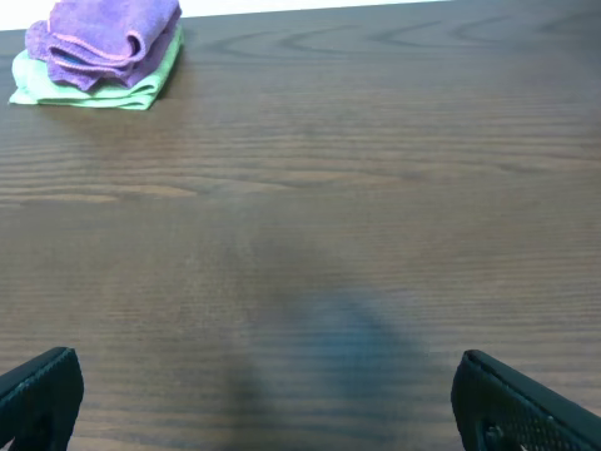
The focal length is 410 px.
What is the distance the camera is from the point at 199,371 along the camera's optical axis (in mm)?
219

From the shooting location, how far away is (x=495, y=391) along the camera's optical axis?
8.2cm

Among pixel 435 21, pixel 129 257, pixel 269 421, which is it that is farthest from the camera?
pixel 435 21

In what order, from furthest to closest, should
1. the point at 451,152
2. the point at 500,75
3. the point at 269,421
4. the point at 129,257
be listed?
1. the point at 500,75
2. the point at 451,152
3. the point at 129,257
4. the point at 269,421

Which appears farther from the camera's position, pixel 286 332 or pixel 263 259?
pixel 263 259

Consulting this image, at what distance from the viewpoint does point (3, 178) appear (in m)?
0.32

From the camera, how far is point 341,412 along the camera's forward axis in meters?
0.21

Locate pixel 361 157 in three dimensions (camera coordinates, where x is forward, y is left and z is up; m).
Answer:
(0.347, -0.050, 0.057)

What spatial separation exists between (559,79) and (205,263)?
406 millimetres

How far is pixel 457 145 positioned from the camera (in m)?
0.36

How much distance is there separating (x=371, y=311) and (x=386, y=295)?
1.6cm

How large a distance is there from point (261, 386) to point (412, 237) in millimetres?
145

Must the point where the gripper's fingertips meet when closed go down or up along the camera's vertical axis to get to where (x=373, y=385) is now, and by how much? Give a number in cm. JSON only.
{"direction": "down", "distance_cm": 5.1}

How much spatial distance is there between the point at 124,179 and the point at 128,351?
0.15m

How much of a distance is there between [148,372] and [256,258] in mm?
97

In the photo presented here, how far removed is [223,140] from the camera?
1.171 feet

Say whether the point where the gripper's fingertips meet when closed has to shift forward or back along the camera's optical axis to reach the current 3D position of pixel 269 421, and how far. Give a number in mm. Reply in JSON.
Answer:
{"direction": "forward", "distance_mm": 110}

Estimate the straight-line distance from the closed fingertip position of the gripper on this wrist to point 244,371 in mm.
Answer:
136

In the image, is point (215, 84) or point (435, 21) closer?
point (215, 84)

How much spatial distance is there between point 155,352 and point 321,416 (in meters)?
0.10

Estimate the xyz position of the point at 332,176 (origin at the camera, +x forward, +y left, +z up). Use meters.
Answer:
(0.330, -0.025, 0.040)

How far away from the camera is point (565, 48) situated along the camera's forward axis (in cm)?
48.4

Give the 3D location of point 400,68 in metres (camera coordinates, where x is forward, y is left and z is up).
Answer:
(0.447, -0.106, 0.169)

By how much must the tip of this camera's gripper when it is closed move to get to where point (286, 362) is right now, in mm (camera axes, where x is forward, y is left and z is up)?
(131, -2, -42)

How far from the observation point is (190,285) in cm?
25.6

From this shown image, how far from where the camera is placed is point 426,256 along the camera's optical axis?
279 mm

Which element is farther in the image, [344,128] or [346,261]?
[344,128]
